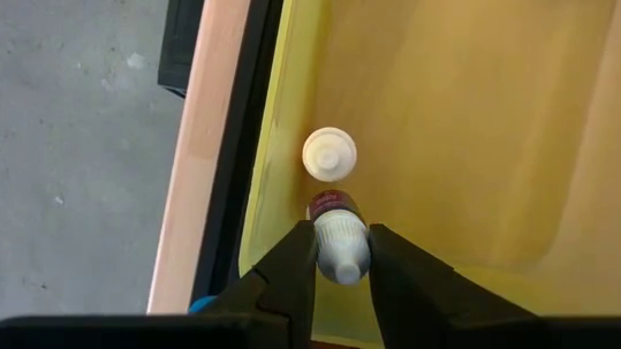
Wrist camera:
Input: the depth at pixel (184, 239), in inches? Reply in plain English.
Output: In this image, the depth of pixel (184, 239) is roughly 6.0 inches.
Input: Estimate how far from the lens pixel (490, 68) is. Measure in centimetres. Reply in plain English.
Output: In camera coordinates, pixel (490, 68) has a depth of 14.4 centimetres.
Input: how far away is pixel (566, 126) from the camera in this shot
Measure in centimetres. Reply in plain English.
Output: From where the picture was taken, pixel (566, 126) is about 14.6 centimetres away.
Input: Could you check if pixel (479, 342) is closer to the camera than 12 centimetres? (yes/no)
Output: Yes
